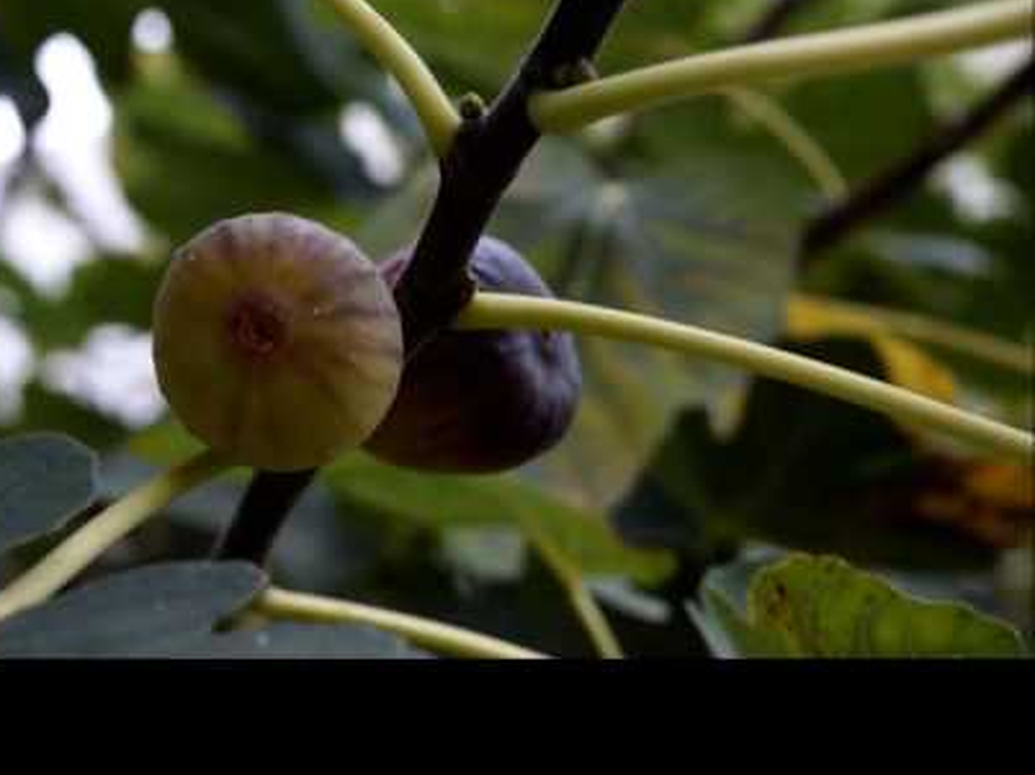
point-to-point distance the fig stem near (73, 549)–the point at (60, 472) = 3 centimetres
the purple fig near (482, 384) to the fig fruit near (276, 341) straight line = 6 centimetres
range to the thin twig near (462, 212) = 50 centimetres
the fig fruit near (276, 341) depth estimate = 49 centimetres
